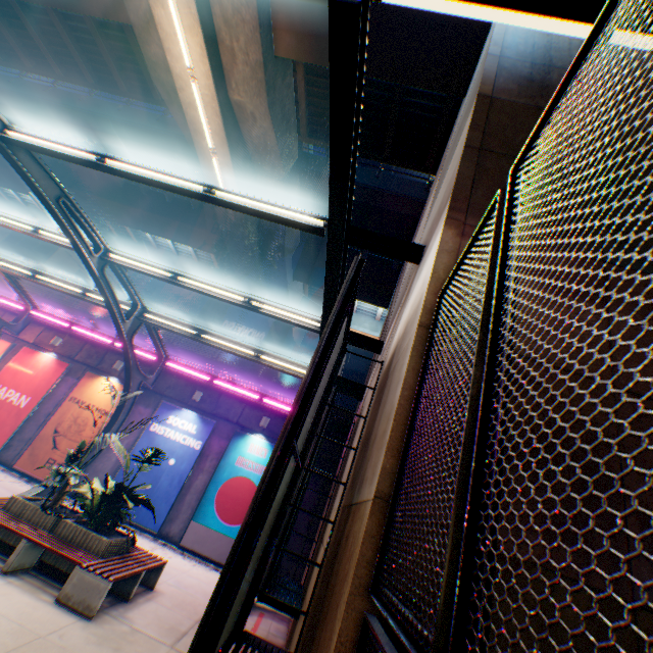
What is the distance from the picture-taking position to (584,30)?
245 centimetres

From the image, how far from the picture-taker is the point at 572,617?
200cm

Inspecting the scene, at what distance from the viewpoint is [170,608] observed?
723 centimetres

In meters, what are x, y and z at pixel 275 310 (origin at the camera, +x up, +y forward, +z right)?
(0.43, 8.92, -1.38)

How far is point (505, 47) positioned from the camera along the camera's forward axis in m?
6.07

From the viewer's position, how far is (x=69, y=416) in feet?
45.6

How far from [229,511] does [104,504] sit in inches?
246

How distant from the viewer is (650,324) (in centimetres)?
310

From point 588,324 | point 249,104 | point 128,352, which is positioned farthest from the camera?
point 128,352

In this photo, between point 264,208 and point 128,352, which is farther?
point 128,352

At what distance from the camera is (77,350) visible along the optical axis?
15.5 m

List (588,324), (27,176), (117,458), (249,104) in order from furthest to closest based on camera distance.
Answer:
(117,458) → (249,104) → (27,176) → (588,324)

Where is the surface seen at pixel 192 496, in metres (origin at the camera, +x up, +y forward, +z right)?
(-6.62, 12.73, -5.23)

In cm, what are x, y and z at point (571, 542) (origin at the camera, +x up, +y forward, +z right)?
(-145, 220, 165)

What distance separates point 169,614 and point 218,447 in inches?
272

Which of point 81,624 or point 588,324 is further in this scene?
point 81,624

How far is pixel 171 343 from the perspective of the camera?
653 inches

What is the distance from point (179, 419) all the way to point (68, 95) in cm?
1995

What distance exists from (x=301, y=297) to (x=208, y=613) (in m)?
21.2

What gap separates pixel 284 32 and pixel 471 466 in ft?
41.0

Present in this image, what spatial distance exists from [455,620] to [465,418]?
65 centimetres

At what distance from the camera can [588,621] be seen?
6.56 ft

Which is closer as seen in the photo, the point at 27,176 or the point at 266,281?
the point at 27,176
